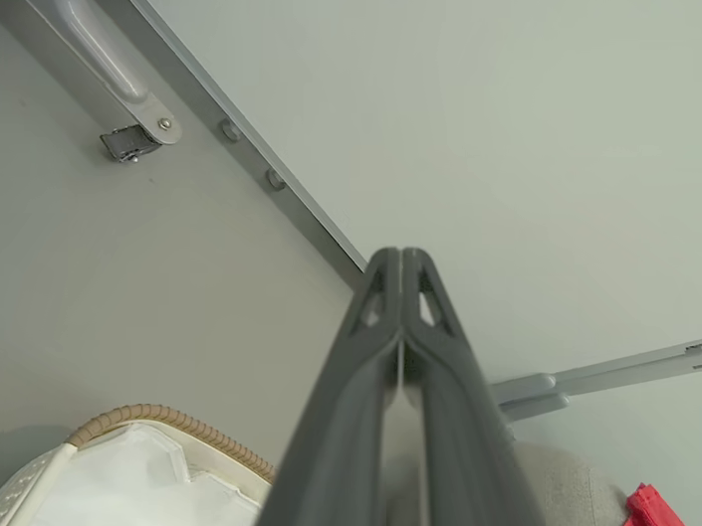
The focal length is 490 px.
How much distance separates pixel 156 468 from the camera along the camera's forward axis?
1.285ft

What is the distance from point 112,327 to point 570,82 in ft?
1.880

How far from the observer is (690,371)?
2.603 feet

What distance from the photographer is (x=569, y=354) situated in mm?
834

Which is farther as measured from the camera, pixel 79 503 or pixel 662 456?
pixel 662 456

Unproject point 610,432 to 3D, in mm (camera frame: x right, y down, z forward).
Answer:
(527, 343, 953)

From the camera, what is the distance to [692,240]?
625 mm

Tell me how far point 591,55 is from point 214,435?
21.10 inches

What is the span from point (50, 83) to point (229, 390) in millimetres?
414

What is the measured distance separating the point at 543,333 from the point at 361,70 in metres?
0.529

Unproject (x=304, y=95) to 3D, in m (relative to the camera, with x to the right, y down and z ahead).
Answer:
(-0.060, -0.220, 0.628)

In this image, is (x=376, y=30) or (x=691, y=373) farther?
(x=691, y=373)

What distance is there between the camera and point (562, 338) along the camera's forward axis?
810 mm

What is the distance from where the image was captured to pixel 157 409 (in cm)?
37.4

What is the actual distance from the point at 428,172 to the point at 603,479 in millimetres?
464

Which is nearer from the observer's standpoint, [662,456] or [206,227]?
[206,227]

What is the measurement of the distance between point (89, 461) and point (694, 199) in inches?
27.91

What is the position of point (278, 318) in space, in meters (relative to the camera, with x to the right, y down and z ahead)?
(-0.103, 0.080, 0.717)

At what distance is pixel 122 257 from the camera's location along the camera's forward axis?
22.07 inches

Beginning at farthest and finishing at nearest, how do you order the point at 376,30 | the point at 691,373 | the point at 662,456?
the point at 662,456 > the point at 691,373 > the point at 376,30

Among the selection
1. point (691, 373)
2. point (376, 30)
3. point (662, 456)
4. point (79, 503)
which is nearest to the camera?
point (79, 503)

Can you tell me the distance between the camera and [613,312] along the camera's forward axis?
74.4cm

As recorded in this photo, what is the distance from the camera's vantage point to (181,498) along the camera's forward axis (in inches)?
17.55
